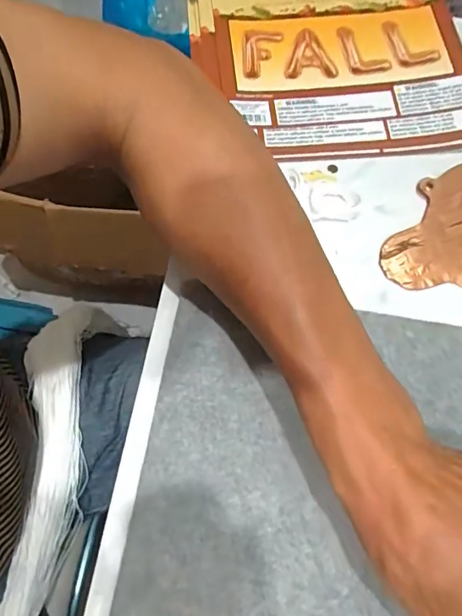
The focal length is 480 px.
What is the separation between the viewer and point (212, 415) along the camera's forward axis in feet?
0.94

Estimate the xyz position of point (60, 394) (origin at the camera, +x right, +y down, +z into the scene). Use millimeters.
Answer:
(-162, 82, 458)

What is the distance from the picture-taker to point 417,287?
0.32m

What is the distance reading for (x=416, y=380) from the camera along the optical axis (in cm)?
29.5

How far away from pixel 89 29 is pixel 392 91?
23.4 cm

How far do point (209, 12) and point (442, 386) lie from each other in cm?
33.0

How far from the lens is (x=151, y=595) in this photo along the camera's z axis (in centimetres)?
26.0

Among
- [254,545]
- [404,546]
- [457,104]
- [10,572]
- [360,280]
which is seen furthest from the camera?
[10,572]

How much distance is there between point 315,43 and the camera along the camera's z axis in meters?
0.38

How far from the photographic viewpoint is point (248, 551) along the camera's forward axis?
0.872 feet

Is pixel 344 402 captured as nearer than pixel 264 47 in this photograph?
Yes

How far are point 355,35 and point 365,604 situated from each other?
38.6cm

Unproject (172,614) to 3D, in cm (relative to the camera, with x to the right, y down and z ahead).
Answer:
(-3.1, 15.7, 25.7)

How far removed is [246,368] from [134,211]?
1.522 feet

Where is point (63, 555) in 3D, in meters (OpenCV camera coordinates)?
(-0.154, 0.227, 0.455)

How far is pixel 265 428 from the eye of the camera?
11.21 inches

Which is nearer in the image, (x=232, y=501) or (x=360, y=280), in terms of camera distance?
(x=232, y=501)

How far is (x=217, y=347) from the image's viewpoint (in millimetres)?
296

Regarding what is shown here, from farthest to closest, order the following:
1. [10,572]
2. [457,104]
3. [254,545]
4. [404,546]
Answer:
[10,572] > [457,104] > [254,545] > [404,546]

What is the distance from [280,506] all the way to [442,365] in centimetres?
12.7

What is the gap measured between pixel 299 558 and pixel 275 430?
0.214 ft

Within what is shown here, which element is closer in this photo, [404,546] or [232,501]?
[404,546]

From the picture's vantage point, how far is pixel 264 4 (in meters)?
0.39
